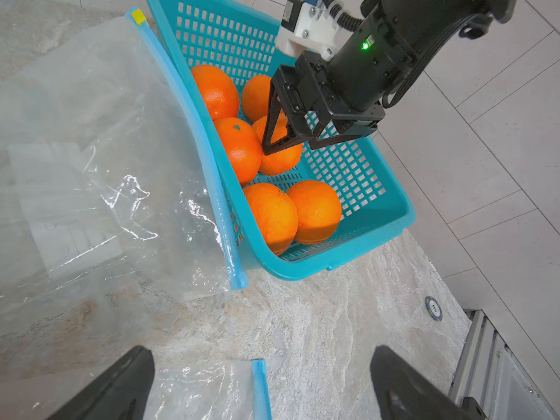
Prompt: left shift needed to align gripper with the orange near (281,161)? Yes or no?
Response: No

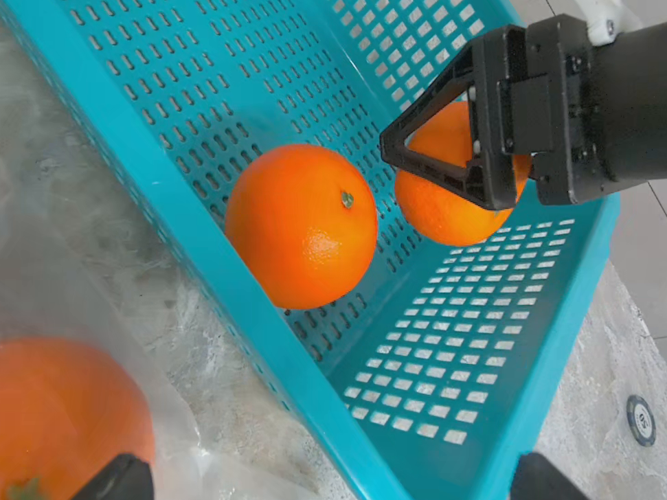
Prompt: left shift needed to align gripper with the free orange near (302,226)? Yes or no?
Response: Yes

